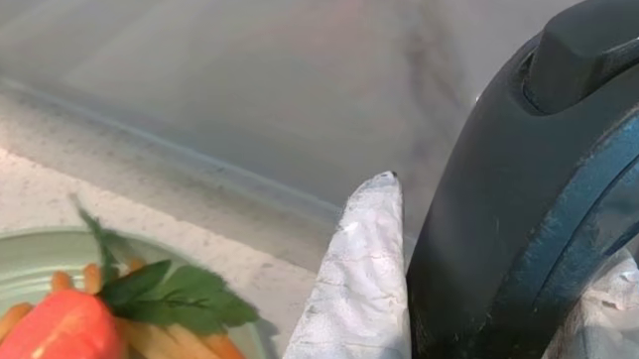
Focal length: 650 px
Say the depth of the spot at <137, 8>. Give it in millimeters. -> 331 mm.
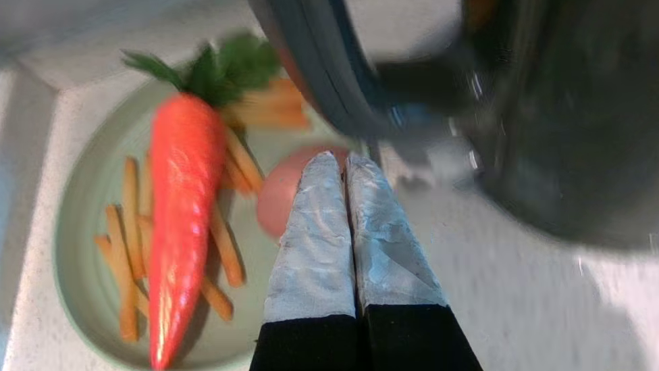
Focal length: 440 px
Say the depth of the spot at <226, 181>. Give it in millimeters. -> 260 mm.
